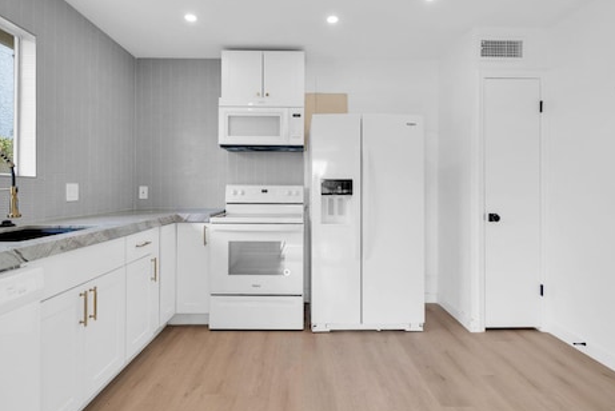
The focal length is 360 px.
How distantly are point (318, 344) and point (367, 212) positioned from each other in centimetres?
103

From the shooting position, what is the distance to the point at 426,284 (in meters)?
3.47

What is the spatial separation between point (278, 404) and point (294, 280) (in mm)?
1013

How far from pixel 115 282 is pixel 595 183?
302 centimetres

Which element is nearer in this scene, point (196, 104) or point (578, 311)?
point (578, 311)

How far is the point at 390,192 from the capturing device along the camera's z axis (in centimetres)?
276

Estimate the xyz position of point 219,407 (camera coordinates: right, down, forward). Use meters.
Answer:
(-0.44, 1.02, 1.86)

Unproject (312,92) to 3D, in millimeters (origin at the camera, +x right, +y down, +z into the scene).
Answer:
(57, -1110, 3437)

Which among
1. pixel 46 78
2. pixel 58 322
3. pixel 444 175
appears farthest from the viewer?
pixel 444 175

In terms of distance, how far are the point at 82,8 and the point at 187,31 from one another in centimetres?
71

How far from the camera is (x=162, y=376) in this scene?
215 centimetres

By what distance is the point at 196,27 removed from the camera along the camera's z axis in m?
2.73

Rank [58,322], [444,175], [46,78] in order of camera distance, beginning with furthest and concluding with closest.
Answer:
[444,175] > [46,78] > [58,322]

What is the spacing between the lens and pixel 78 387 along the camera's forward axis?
1.63m

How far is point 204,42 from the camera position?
2998 mm

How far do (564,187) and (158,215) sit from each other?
2998mm

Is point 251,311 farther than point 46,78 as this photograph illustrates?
Yes

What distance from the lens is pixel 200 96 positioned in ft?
11.2

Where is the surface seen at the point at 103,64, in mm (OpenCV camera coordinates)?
(-1654, -1148, 2866)

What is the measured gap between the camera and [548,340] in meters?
2.64

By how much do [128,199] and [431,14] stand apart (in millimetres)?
3003

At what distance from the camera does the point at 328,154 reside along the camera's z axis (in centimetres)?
277

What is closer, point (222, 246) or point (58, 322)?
point (58, 322)
